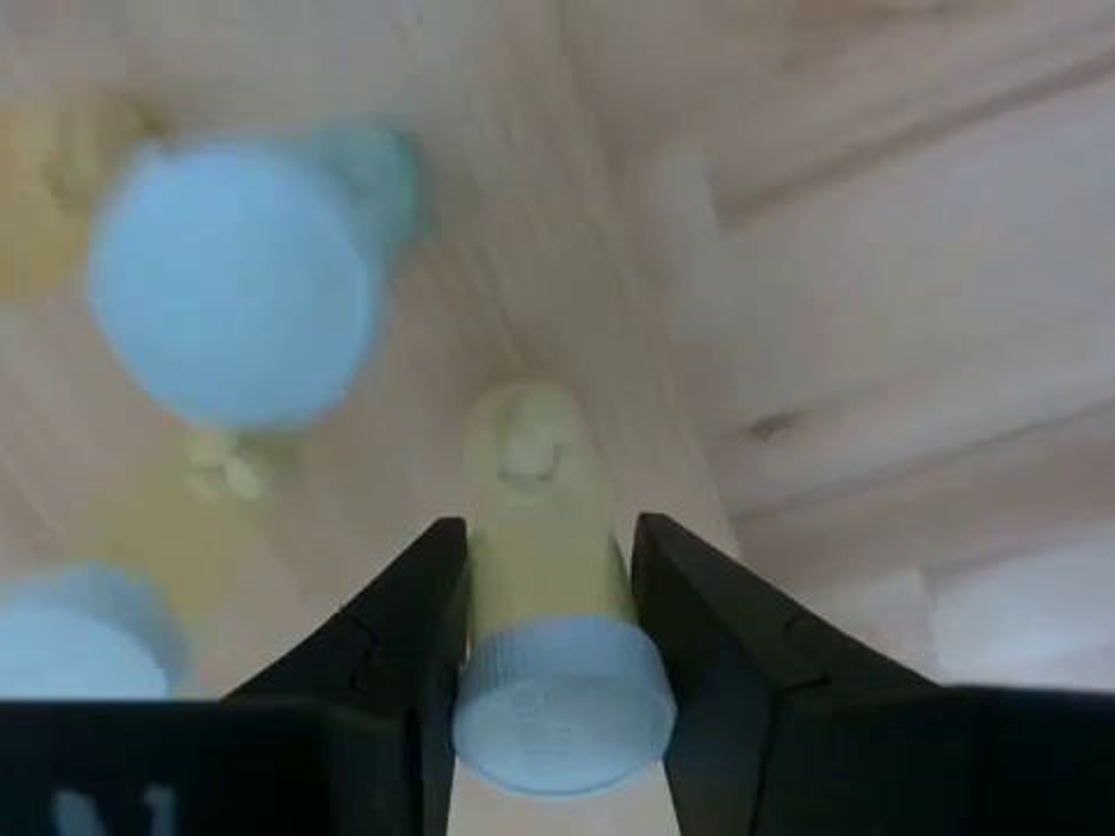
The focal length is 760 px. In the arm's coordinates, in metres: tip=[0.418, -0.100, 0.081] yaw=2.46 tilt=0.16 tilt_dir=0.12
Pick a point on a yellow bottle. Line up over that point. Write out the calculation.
Yellow bottle: at (535, 523)
Where the gripper would land: (545, 545)
Gap right in the image ≈ -0.002 m
Gap up in the image ≈ 0.009 m
Image right, in the arm's axes = (cos(yaw), sin(yaw)) = (cos(2.46), sin(2.46)) = (-0.777, 0.630)
Image up, in the arm's axes = (-sin(yaw), cos(yaw)) = (-0.630, -0.777)
Move = gap right · image right + gap up · image up = -0.002 · (-0.777, 0.630) + 0.009 · (-0.630, -0.777) = (-0.004, -0.008) m
New position = tip + move = (0.418, -0.100) + (-0.004, -0.008) = (0.414, -0.108) m
Length of the move = √((-0.004)² + (-0.008)²) = 0.009 m
Lined up to begin with (within 0.02 m)? 0.009 < 0.02, so yes
